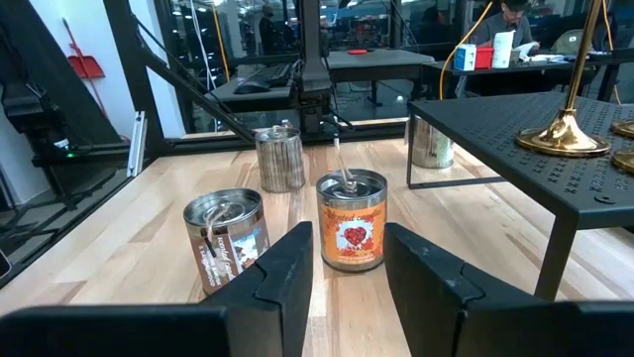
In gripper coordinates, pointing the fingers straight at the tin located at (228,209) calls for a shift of 0.103 m to the left and 0.081 m down.
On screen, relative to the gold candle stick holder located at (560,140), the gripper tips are lower.
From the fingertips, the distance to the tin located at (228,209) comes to 0.229 m.
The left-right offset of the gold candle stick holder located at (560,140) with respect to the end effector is 0.181 m to the right.
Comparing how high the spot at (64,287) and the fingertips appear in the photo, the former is lower.
